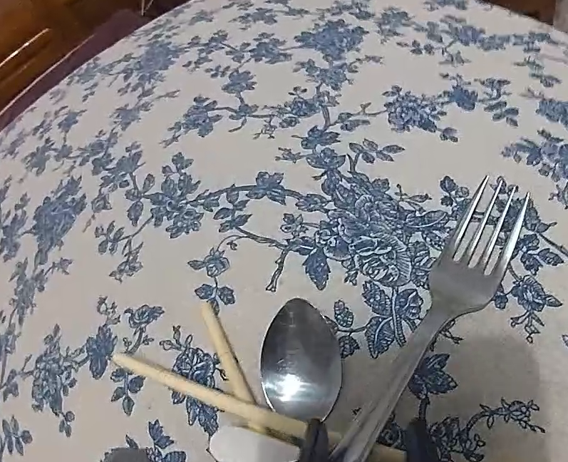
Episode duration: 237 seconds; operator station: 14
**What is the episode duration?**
The episode duration is 237 seconds.

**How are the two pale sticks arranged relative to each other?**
Crossed over each other

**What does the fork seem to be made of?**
The fork seems to be made of shiny metal.

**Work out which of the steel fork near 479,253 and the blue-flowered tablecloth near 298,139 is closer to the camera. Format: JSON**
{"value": "steel fork"}

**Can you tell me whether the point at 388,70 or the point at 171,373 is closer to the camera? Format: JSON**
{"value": "point at 171,373"}

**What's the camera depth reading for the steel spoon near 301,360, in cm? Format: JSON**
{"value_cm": 13.8}

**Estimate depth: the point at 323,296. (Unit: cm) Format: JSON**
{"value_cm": 17.0}

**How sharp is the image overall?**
Somewhat soft and grainy

